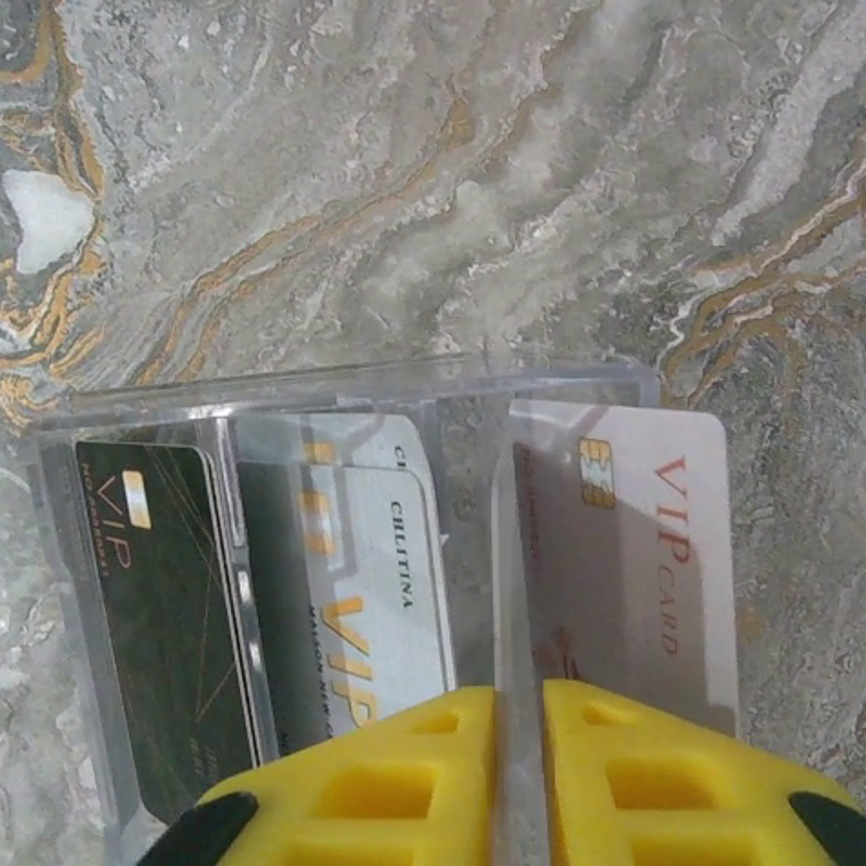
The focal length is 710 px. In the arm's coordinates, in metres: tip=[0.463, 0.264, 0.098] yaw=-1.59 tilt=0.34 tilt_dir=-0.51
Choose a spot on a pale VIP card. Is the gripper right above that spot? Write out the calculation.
Pale VIP card: pixel (628, 557)
Where the gripper would land: (455, 533)
Gap right in the picture: about 0.019 m
Gap up in the picture: about 0.015 m (as if seen from straight overhead; perspective puts the point's pixel below the landing spot)
Picture right, in the arm's axes = (cos(yaw), sin(yaw)) = (cos(-1.59), sin(-1.59)) = (-0.019, -1.000)
Picture up, in the arm's axes = (-sin(yaw), cos(yaw)) = (1.000, -0.019)
Move = gap right * picture right + gap up * picture up = 0.019 * (-0.019, -1.000) + 0.015 * (1.000, -0.019) = (0.015, -0.019) m
New position = tip + move = (0.463, 0.264) + (0.015, -0.019) = (0.478, 0.245) m
Length of the move = sqrt(0.015^2 + (-0.019)^2) = 0.024 m
Lined up (within 0.02 m)? 0.024 >= 0.02, so no
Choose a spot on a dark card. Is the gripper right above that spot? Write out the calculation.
Dark card: pixel (164, 614)
Where the gripper would land: (455, 533)
Gap right in the picture: about -0.059 m
Gap up in the picture: about -0.005 m
Picture right, in the arm's axes = (cos(yaw), sin(yaw)) = (cos(-1.59), sin(-1.59)) = (-0.019, -1.000)
Picture up, in the arm's axes = (-sin(yaw), cos(yaw)) = (1.000, -0.019)
Move = gap right * picture right + gap up * picture up = -0.059 * (-0.019, -1.000) + (-0.005) * (1.000, -0.019) = (-0.004, 0.059) m
New position = tip + move = (0.463, 0.264) + (-0.004, 0.059) = (0.459, 0.323) m
Length of the move = sqrt((-0.004)^2 + 0.059^2) = 0.059 m
Lined up (within 0.02 m)? 0.059 >= 0.02, so no
